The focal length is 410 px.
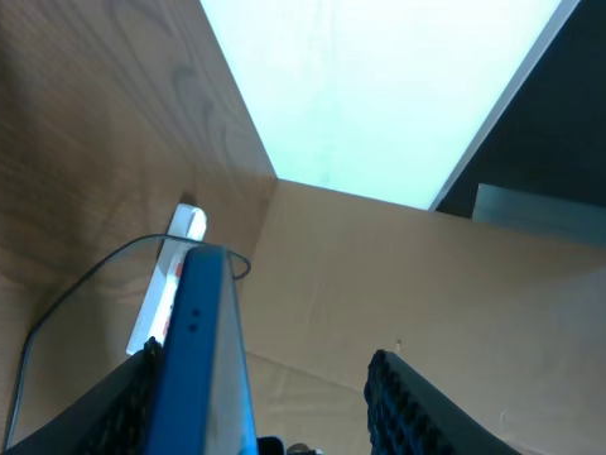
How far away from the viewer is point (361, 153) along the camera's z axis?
75.4 cm

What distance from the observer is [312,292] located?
907 mm

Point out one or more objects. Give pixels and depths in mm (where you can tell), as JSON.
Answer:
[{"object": "socket", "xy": [167, 285]}, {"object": "thin black cable", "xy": [46, 315]}, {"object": "phone", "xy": [193, 367], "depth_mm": 66}]

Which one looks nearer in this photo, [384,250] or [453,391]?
[453,391]

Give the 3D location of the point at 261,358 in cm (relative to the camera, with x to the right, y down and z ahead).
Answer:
(-9.0, 28.2, 88.1)

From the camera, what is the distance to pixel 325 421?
32.49 inches

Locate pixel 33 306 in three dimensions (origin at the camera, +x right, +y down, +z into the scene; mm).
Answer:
(-228, 67, 328)

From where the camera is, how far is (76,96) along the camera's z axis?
31.8 cm

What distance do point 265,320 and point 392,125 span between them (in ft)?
1.637

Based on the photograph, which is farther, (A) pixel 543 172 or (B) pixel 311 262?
(B) pixel 311 262

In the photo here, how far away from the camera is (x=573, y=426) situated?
75.8cm

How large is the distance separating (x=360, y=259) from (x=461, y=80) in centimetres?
48.7

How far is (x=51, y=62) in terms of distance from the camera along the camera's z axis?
28.6 cm

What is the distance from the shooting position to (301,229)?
37.55 inches

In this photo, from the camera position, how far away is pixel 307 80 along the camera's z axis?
573 millimetres

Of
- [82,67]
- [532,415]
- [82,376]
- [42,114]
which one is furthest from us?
[532,415]

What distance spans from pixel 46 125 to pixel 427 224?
0.772m

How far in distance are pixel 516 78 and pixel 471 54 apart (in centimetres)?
8.0
